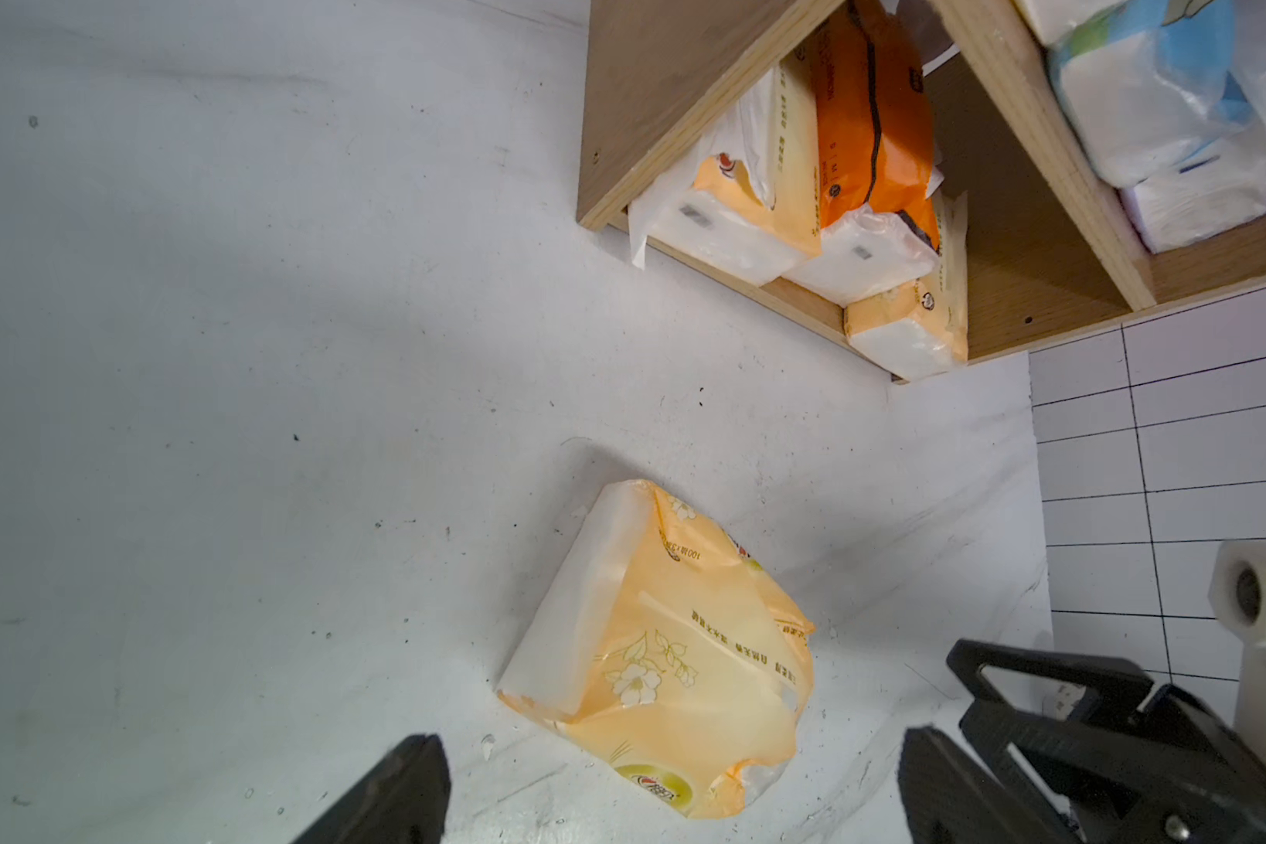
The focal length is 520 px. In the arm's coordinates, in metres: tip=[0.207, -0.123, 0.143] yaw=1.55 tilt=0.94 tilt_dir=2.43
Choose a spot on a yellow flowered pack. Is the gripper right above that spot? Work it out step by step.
Yellow flowered pack: pixel (661, 662)
Going straight down, the gripper lands at: (422, 662)
Offset right in the image ≈ 0.059 m
Offset up in the image ≈ 0.001 m
Image right, in the arm's axes = (cos(yaw), sin(yaw)) = (cos(1.55), sin(1.55)) = (0.021, 1.000)
Image up, in the arm's axes = (-sin(yaw), cos(yaw)) = (-1.000, 0.021)
Move = offset right × image right + offset up × image up = 0.059 × (0.021, 1.000) + 0.001 × (-1.000, 0.021) = (0.000, 0.059) m
Target = tip + move = (0.207, -0.123) + (0.000, 0.059) = (0.207, -0.064) m
Length of the move = √(0.000² + 0.059²) = 0.059 m
Lined up (within 0.02 m)? 0.059 ≥ 0.02, so no
